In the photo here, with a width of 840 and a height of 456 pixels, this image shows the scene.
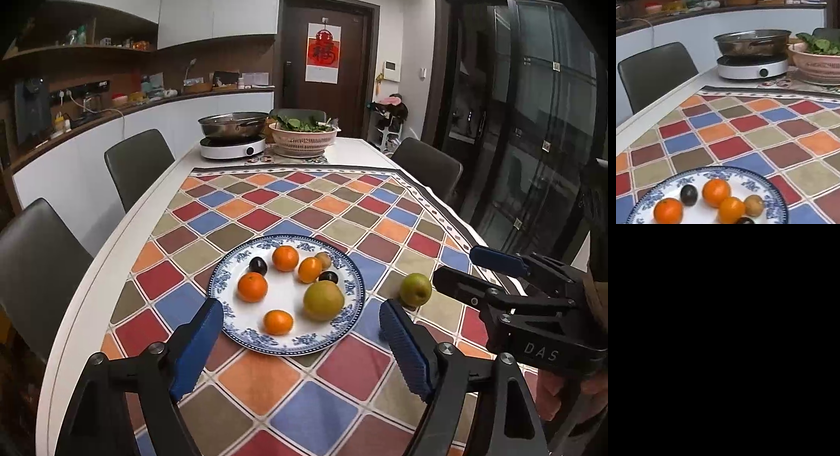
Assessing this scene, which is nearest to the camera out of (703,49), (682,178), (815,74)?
(682,178)

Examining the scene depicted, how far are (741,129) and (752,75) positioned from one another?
30.8 cm

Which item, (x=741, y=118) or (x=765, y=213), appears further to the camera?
(x=741, y=118)

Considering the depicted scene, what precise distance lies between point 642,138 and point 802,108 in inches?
15.27

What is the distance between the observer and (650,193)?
0.369m

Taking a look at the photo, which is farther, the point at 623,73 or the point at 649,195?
the point at 623,73

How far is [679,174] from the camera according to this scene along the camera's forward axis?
403 millimetres

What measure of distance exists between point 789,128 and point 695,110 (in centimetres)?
26.6

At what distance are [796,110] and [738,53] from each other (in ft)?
1.054

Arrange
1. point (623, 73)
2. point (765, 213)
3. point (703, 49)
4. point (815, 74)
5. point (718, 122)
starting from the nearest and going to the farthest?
point (765, 213) < point (718, 122) < point (815, 74) < point (623, 73) < point (703, 49)

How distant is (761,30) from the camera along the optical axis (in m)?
0.979

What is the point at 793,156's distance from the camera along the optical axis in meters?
0.434

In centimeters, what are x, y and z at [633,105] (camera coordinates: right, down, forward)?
(-34.8, -3.4, 91.3)

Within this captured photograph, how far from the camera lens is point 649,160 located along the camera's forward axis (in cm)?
48.2

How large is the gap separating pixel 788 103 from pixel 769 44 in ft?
0.738

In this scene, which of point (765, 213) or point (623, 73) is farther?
point (623, 73)

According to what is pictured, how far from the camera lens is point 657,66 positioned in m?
1.023

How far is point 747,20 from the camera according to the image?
1974 mm

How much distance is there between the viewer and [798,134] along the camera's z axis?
1.640ft

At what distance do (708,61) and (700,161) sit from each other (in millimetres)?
1649

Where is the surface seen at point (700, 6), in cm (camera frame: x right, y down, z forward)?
(-24.7, -94.8, 216.4)

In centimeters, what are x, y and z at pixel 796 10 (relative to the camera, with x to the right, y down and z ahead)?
(49.0, -78.9, 180.1)

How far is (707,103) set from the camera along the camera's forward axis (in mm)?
719
